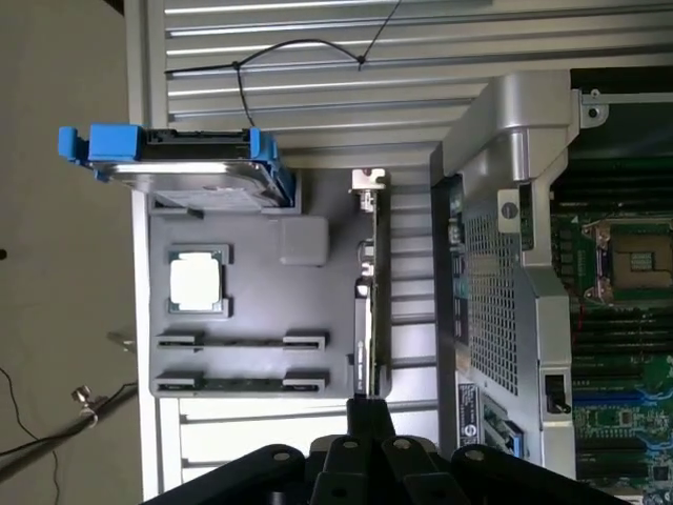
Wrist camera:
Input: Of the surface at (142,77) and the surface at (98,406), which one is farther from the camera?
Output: the surface at (98,406)
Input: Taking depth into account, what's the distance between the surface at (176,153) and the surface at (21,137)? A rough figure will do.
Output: approx. 138 centimeters
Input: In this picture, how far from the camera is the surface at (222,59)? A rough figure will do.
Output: approx. 39 centimeters
